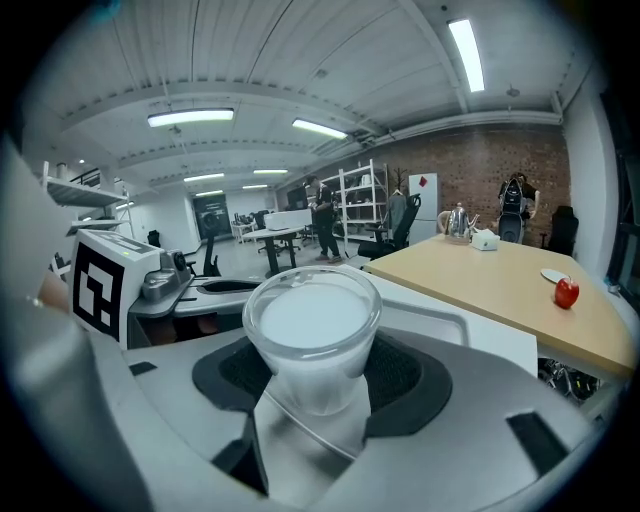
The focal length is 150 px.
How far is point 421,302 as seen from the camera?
29.1 centimetres

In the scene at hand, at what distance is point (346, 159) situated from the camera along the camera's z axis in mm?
4131

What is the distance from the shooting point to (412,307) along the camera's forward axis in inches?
10.45

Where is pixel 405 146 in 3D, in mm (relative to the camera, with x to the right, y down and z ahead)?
(1916, -2343, 2723)

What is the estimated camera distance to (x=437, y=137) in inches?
83.88

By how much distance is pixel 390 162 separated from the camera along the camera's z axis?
10.348 ft

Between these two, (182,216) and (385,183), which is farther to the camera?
(182,216)

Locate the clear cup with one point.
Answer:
(312, 335)

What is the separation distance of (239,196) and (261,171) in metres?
1.737

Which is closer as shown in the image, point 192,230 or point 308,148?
point 308,148

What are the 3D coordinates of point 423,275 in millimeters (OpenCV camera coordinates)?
(345, 82, 443)

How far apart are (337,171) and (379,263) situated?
188.86 inches

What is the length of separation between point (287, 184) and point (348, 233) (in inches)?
127.48

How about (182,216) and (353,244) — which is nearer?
(353,244)

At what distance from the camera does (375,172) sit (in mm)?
3459

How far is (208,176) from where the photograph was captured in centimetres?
363.7

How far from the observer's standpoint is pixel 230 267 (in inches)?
121.35

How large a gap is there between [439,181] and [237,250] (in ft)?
18.155
